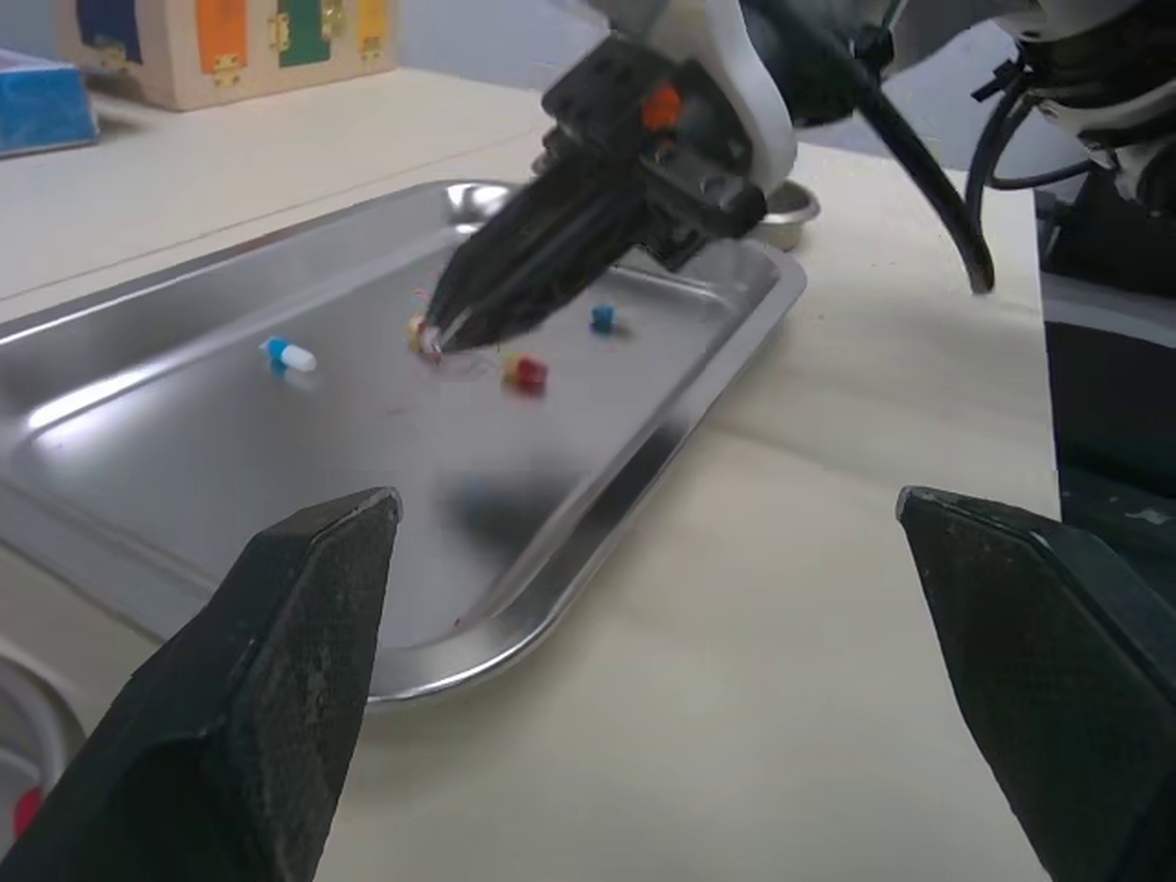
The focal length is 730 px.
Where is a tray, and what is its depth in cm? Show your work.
Position in the image: (487, 458)
Endpoints: (47, 567), (779, 320)
Span in pixels = sqrt((779 - 47)^2 + (567 - 320)^2) = 773 px
Physical span: about 24.4 cm
Depth = focal length * physical span / span in pixels = 730 * 24.4 / 773 = 23.0 cm
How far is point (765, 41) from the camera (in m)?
0.195
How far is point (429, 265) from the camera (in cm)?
36.4
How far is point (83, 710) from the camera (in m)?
0.140
